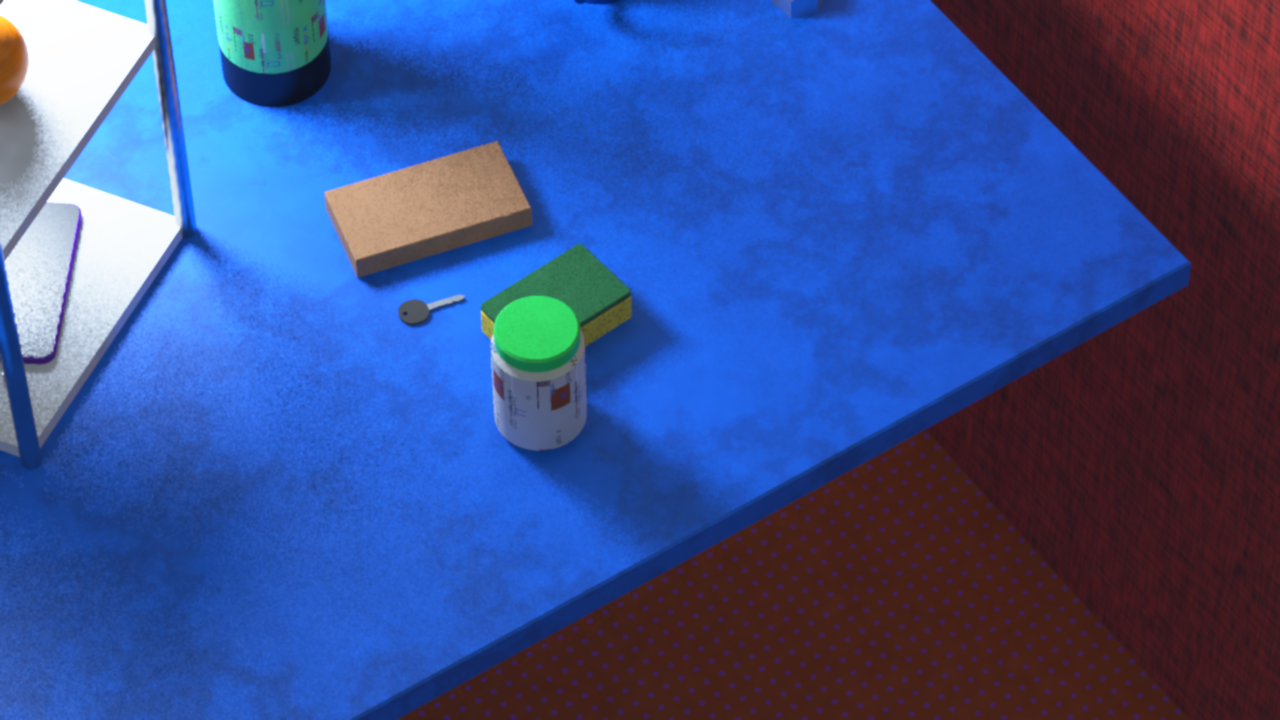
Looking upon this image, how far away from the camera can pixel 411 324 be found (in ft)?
11.00

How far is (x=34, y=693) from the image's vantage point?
3.14m

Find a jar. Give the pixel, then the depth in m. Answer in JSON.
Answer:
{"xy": [538, 373], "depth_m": 3.205}

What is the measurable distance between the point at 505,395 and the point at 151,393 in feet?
0.93

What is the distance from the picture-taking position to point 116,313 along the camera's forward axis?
334.8 centimetres

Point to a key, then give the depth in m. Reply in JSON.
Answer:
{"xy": [422, 309], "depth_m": 3.361}

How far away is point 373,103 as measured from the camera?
3500mm

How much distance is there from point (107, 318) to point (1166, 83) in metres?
0.94

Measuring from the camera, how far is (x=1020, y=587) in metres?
4.33

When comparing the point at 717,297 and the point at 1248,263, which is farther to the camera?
the point at 1248,263

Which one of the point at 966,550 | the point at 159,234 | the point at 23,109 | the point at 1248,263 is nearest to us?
the point at 23,109

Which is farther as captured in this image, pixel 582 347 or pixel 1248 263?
pixel 1248 263

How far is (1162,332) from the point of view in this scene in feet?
12.83

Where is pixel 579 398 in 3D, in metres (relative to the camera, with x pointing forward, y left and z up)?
(3.250, 0.045, -0.029)

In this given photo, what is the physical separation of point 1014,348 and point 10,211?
2.532 ft

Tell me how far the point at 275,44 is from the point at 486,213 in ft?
0.72

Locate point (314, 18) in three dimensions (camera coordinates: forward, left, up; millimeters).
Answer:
(3447, 257, 270)

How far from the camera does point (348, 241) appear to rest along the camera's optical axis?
3380 mm

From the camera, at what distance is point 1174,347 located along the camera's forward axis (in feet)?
12.80
